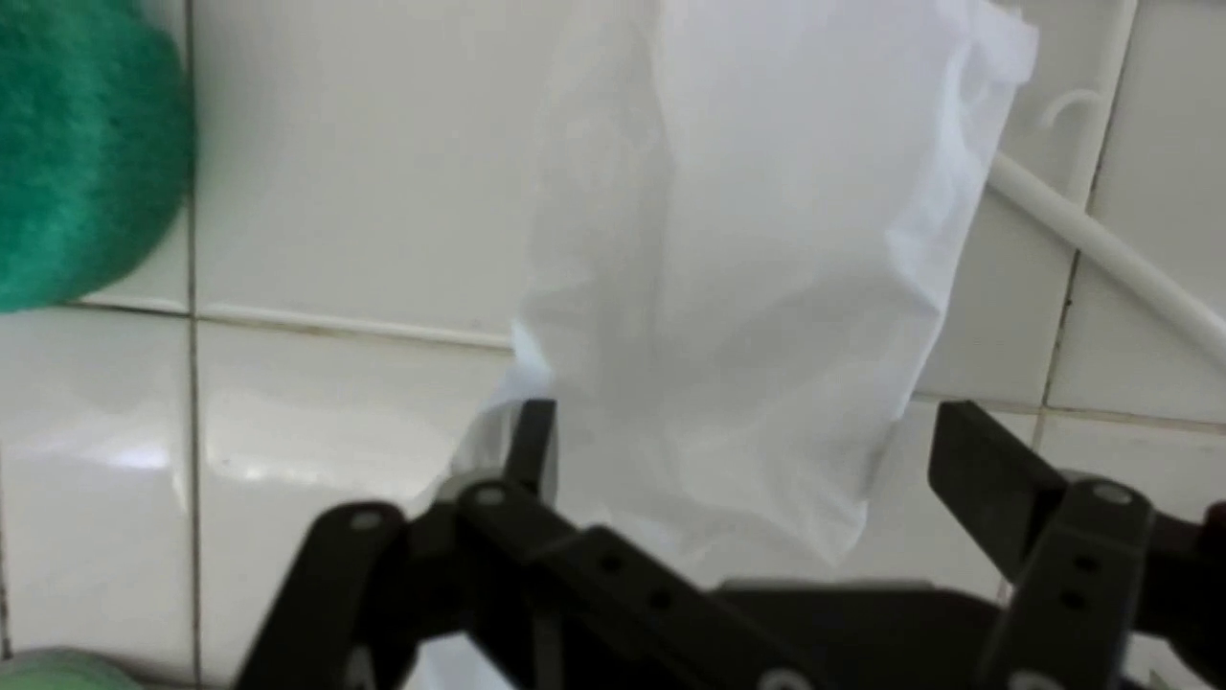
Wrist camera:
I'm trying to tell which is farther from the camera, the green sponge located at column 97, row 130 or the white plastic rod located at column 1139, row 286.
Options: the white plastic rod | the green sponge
the white plastic rod
